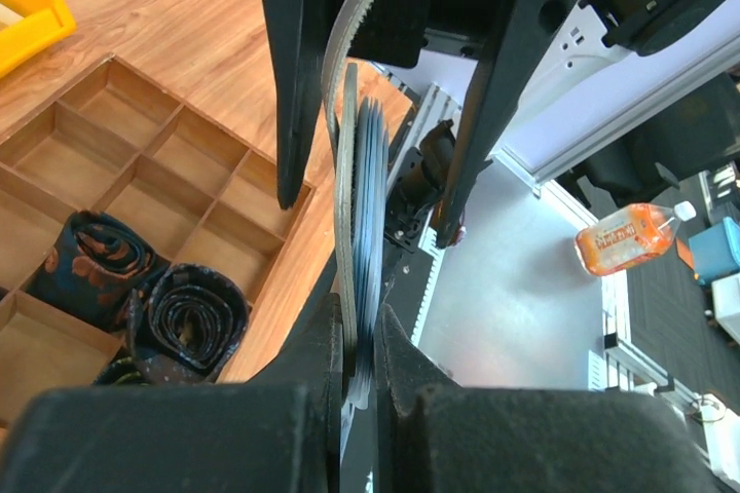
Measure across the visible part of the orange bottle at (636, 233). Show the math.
Physical size: about 10.4 cm
Opposite edges: (626, 207), (648, 260)
Size in the image = sqrt((648 - 626)^2 + (260 - 207)^2) = 57 px
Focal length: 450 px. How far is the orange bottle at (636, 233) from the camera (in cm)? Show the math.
Distance from the camera = focal length * physical size / size in the image = 450 * 10.4 / 57 = 82.1 cm
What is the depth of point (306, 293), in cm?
51.7
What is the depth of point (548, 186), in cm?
95.1
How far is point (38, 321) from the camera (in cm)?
35.8
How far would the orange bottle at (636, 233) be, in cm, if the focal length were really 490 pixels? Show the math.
Distance from the camera = focal length * physical size / size in the image = 490 * 10.4 / 57 = 89.4 cm
